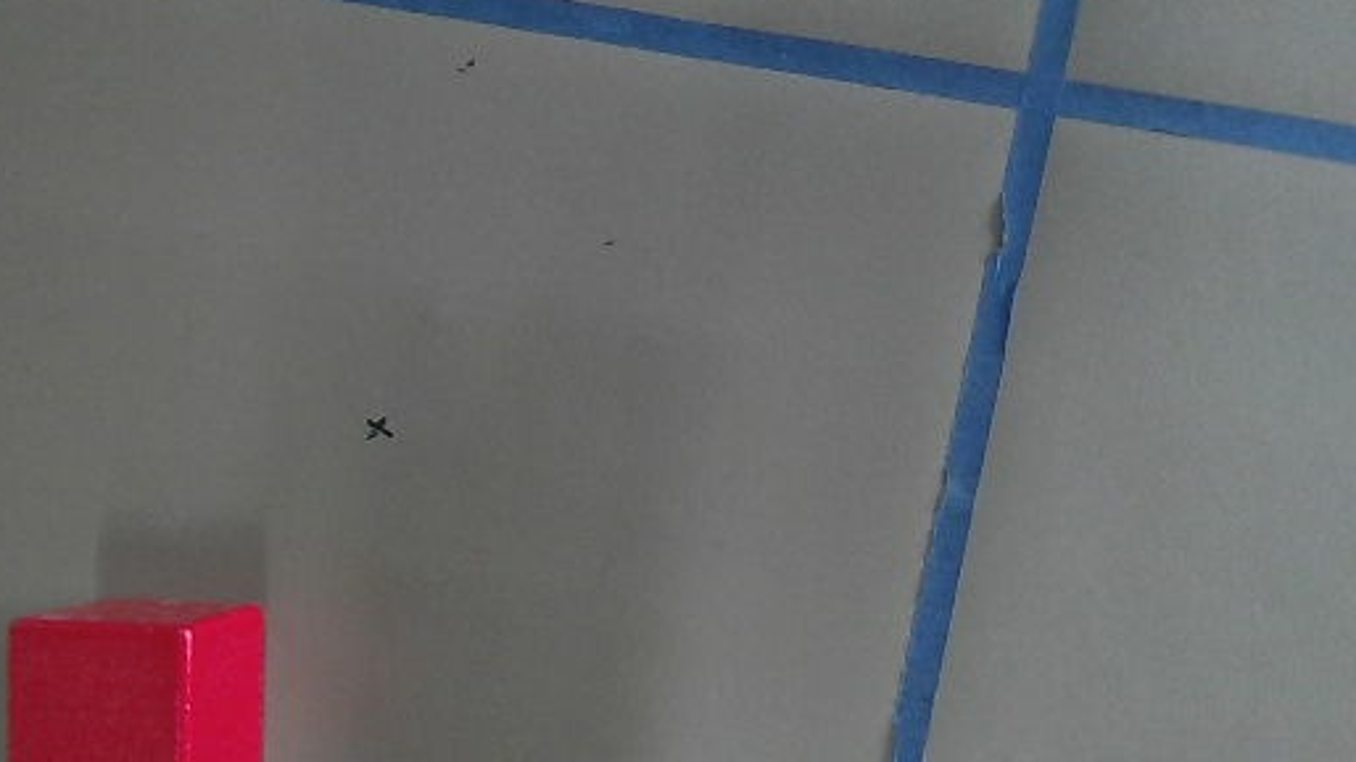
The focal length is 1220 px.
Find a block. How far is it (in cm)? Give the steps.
Location: (138, 694)
Edge pixels: (9, 706), (262, 706)
Size in pixels = 262 - 9 = 253 px
Actual size ≈ 6.6 cm
Distance = focal length · actual size / size in pixels = 1220 · 6.6 / 253 = 31.8 cm
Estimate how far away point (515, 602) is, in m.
0.353
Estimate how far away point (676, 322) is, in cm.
34.6
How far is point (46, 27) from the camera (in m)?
0.359
